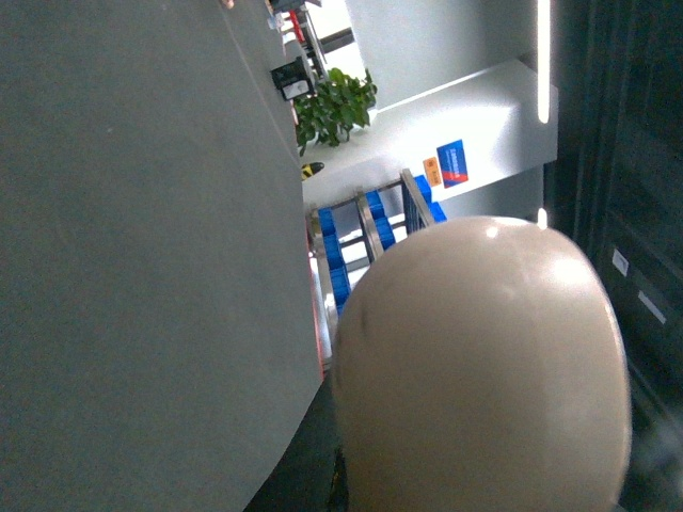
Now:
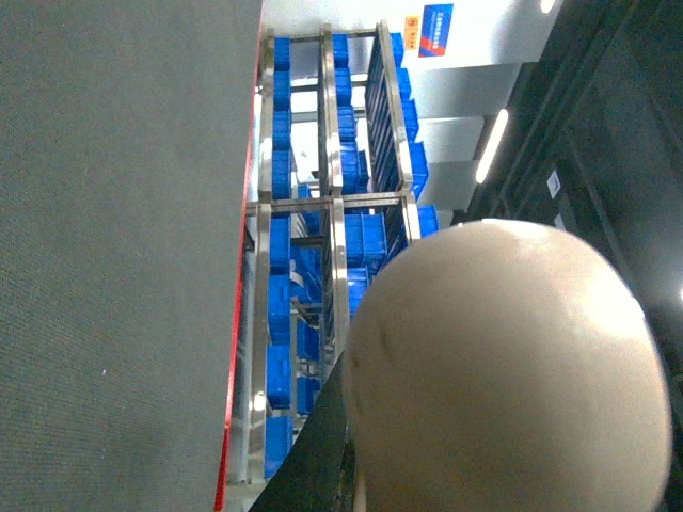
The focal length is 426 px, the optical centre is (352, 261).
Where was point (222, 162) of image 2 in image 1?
[298, 355]
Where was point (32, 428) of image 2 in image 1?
out of view
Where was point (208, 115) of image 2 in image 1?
[281, 325]
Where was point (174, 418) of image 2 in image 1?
out of view
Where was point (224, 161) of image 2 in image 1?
[299, 354]
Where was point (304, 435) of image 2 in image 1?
on the gripper
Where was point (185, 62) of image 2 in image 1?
[260, 297]
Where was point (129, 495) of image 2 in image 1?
out of view
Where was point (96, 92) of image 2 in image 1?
[215, 354]
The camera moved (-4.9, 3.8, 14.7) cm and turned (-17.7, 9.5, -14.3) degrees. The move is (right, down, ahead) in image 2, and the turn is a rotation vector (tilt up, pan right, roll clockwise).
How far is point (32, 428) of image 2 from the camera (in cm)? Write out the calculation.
Match in image 1: out of view, so can't triangulate
Depth by eye ~ 24.6 cm
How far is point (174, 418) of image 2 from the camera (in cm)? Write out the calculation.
Match in image 1: out of view, so can't triangulate
Depth by eye ~ 42.8 cm
